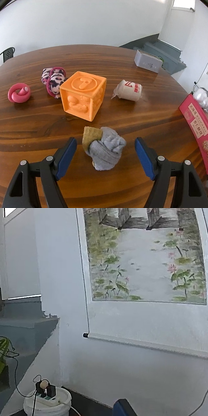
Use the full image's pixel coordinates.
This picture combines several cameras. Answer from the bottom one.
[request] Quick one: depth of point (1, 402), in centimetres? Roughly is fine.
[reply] 103 cm
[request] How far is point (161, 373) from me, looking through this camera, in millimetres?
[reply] 947 mm
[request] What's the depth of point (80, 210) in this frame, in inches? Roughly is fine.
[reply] 45 in
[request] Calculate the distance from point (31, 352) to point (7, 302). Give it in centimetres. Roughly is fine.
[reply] 90 cm
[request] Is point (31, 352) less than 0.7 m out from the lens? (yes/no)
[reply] No
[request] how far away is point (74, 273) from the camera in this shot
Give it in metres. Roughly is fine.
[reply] 1.23 m
